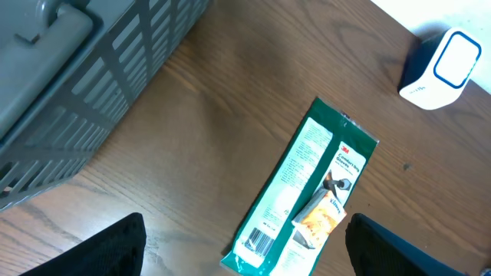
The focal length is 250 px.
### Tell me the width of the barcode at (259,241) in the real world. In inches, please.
Roughly 1.4 inches.

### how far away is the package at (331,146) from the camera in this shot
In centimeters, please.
Roughly 41.5 centimeters.

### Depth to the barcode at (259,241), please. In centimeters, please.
Roughly 36.0 centimeters.

